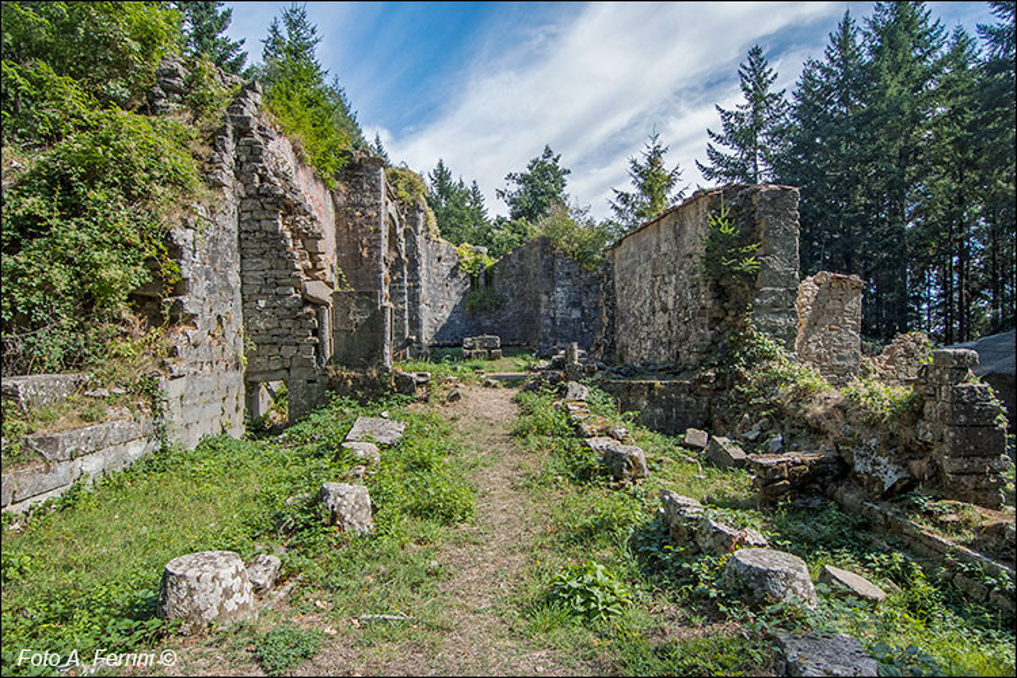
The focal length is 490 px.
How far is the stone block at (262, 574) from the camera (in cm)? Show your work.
Edge pixels: (264, 553), (264, 593)
True size ≈ 31.0 cm
Apparent size = 593 - 553 = 40 px
Depth = focal length · true size / apparent size = 490 · 31.0 / 40 = 379.8 cm
